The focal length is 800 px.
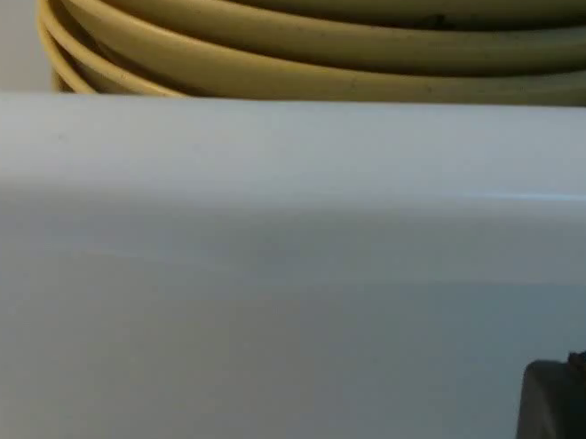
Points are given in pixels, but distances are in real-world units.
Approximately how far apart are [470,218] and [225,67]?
83mm

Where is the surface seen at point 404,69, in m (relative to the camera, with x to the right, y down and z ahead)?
(0.026, -0.035, 0.187)

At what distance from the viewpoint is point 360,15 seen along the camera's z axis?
0.187 meters

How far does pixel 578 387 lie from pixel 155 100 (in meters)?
0.089

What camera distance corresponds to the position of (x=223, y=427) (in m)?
0.233

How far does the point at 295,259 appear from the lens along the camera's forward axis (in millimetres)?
138

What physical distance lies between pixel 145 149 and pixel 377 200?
4.1 centimetres

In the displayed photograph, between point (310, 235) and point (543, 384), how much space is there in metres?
0.045

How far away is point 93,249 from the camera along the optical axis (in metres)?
0.140

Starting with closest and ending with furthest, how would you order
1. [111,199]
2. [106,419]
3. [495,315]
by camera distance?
[111,199] < [495,315] < [106,419]

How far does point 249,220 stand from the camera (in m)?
0.133

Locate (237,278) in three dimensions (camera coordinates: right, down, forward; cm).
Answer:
(-1.0, 1.0, 14.1)

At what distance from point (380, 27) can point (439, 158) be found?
0.185ft

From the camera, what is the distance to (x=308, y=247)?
0.136 m

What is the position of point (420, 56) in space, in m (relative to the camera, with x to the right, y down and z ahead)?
(0.029, -0.037, 0.183)

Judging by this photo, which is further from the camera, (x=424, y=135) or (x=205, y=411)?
(x=205, y=411)

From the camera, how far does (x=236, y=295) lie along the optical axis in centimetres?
18.4

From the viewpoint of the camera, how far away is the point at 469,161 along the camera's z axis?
13.8cm

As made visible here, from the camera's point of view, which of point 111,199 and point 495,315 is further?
point 495,315

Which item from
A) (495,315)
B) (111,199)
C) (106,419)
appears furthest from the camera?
(106,419)

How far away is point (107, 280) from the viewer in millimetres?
184

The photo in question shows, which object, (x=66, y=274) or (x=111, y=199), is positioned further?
(x=66, y=274)

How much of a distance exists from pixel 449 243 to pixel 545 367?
0.095ft
